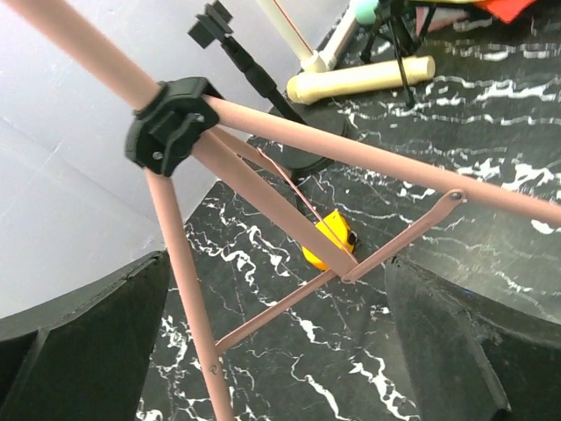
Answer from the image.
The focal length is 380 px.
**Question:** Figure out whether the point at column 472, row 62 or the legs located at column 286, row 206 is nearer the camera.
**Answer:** The legs located at column 286, row 206.

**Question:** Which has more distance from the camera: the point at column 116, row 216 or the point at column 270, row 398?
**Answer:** The point at column 116, row 216.

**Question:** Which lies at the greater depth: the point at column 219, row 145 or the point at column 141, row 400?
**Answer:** The point at column 141, row 400.

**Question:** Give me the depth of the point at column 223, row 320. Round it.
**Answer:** Approx. 19 inches.

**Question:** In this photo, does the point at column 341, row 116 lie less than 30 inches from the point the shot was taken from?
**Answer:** Yes.

